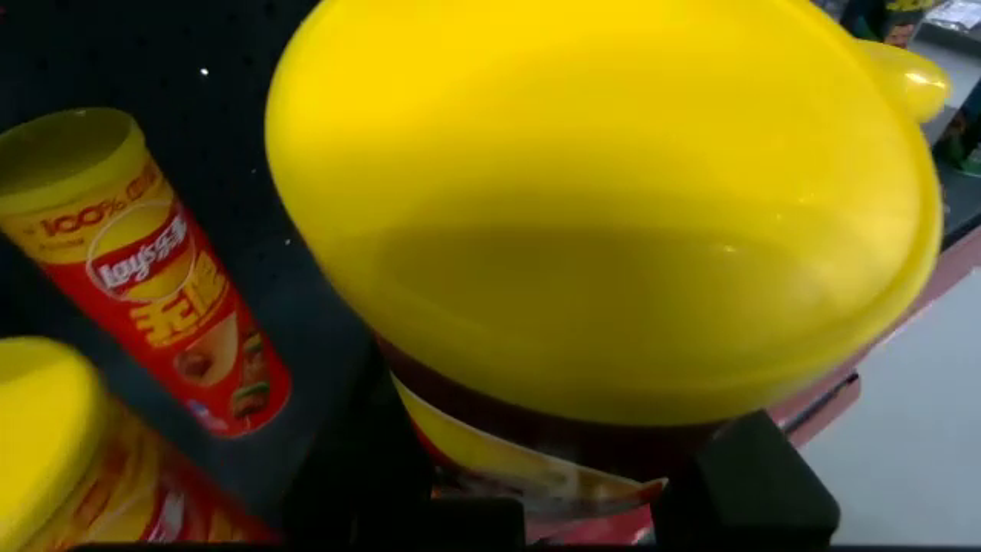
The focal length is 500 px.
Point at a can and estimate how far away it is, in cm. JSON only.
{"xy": [97, 220], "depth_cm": 21.2}
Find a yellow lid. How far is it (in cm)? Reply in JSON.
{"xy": [52, 397], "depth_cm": 11.6}
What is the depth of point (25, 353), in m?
0.124
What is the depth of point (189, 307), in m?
0.261
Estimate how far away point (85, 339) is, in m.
0.369
